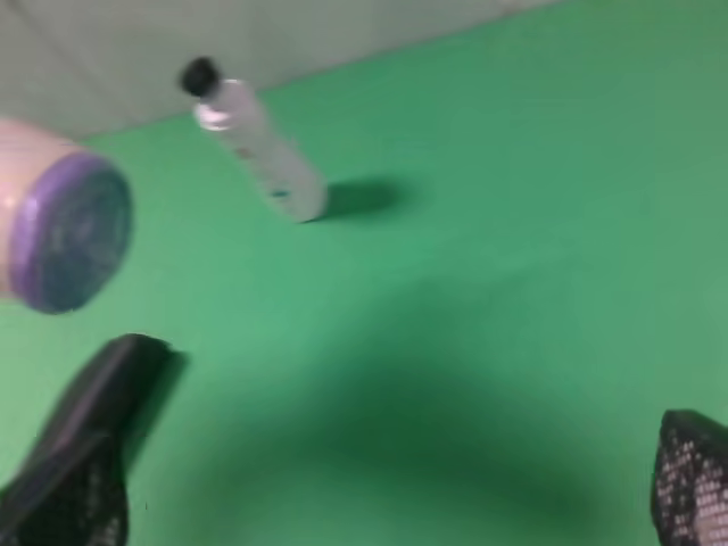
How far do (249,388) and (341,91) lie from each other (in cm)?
28.5

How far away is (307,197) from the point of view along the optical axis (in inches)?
21.18

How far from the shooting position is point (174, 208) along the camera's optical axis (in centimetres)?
62.2

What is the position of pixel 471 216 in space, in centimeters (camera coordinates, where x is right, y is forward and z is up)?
(7.4, 49.0, 4.1)

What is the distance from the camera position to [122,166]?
0.687 metres

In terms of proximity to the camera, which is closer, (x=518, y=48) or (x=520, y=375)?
(x=520, y=375)

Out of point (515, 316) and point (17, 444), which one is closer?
point (515, 316)

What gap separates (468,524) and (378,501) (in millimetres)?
55

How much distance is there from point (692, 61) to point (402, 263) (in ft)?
0.812

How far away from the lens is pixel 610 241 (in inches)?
17.22

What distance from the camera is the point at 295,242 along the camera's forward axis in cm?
54.3

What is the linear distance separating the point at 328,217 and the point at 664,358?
26.7 cm

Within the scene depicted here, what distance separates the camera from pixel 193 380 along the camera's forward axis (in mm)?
508

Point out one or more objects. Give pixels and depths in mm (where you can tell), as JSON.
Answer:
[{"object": "roll", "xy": [68, 232]}, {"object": "black cap", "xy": [199, 75], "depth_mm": 413}]

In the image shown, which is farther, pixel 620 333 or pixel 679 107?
pixel 679 107

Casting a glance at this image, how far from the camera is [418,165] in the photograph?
53.8 cm

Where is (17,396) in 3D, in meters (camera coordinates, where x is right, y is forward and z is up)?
(-0.284, 0.569, -0.099)

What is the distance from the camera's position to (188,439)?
48.1 centimetres
